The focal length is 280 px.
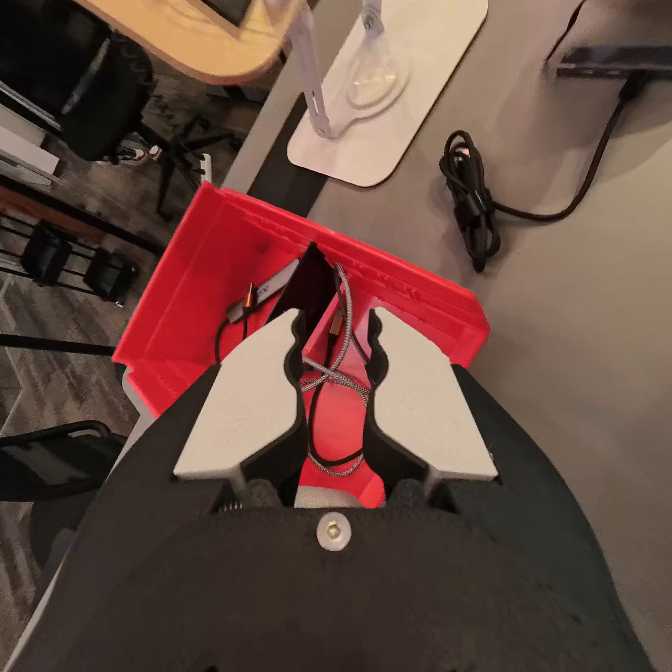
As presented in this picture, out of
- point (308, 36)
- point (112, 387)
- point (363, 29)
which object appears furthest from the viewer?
point (112, 387)

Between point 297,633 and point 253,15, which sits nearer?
point 297,633

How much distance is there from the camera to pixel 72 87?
1305 mm

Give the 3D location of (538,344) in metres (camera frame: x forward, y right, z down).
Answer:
(0.223, 0.160, 0.007)

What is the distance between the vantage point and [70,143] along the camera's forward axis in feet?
4.03

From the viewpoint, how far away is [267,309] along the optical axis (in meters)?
0.35

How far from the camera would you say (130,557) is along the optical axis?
1.93 inches

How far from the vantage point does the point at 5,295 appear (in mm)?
2806

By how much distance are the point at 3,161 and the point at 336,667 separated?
13.757 ft

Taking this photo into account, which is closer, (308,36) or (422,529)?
(422,529)

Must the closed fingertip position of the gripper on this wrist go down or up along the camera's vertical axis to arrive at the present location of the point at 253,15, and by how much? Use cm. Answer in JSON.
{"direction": "up", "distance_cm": 19.0}

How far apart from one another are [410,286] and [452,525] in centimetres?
16.5

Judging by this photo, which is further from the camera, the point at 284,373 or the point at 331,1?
the point at 331,1

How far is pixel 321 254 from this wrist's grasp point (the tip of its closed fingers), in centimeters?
12.2

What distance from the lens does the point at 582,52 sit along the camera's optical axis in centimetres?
23.9

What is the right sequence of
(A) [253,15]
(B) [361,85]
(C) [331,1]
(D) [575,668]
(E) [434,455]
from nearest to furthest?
(D) [575,668] → (E) [434,455] → (A) [253,15] → (B) [361,85] → (C) [331,1]

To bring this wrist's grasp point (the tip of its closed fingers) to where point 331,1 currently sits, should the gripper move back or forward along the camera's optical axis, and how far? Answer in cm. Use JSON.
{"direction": "forward", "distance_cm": 25.5}

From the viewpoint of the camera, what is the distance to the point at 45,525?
0.93 metres

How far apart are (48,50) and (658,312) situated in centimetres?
212.4

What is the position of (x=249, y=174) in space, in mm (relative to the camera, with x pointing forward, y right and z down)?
(411, -127, -236)

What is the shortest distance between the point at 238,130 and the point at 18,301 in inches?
108.05

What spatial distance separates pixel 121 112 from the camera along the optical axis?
44.42 inches

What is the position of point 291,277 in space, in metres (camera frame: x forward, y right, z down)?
(0.236, -0.037, -0.049)

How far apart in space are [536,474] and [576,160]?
0.956ft

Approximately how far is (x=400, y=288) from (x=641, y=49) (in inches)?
10.58

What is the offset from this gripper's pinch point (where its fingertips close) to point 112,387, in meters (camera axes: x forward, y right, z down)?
(1.592, -1.375, 0.331)

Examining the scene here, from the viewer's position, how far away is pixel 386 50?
0.33 m
